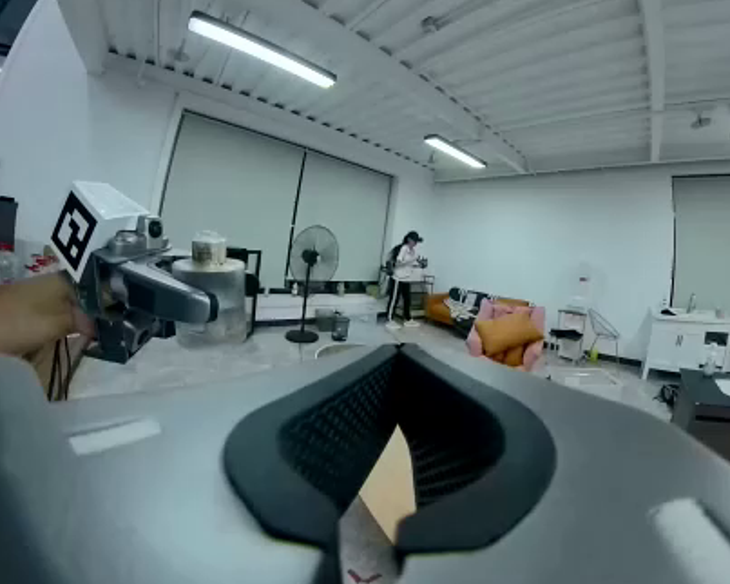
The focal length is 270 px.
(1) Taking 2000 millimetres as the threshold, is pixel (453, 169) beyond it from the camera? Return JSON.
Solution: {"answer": true}
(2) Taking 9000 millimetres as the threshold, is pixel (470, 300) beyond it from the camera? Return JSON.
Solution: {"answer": false}
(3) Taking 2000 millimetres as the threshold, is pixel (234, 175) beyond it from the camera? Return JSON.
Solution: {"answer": true}
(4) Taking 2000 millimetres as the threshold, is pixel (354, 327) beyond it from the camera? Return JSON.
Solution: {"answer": true}
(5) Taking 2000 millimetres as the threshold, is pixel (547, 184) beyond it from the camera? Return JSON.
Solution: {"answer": true}
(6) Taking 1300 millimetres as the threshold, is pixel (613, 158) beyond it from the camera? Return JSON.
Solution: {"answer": true}
